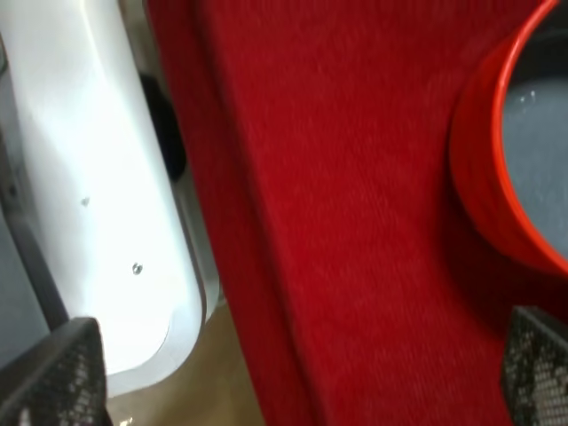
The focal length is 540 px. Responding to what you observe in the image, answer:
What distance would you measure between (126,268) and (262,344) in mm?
190

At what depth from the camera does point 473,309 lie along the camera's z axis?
0.289 metres

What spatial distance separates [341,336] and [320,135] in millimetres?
107

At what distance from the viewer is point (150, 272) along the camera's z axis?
45.2 centimetres

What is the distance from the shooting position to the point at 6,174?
11.10 inches

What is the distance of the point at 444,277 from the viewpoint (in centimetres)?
28.9

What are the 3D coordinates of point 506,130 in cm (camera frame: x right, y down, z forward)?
(11.6, -4.4, 28.6)

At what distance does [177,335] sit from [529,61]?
0.335m

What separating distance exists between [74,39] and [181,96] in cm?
17.8

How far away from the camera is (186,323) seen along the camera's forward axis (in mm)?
461

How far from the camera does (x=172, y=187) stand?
0.475 meters

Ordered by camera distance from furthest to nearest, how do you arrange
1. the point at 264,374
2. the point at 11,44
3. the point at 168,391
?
the point at 168,391 → the point at 11,44 → the point at 264,374

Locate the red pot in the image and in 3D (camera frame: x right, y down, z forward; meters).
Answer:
(524,159), at (0.126, -0.029, 0.287)

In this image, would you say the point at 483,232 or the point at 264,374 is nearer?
the point at 483,232

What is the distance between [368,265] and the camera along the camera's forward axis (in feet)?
0.942

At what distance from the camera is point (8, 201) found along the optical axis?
27.6 cm

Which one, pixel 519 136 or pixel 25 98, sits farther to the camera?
pixel 25 98

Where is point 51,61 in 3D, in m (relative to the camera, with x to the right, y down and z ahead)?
(-0.189, -0.123, 0.440)
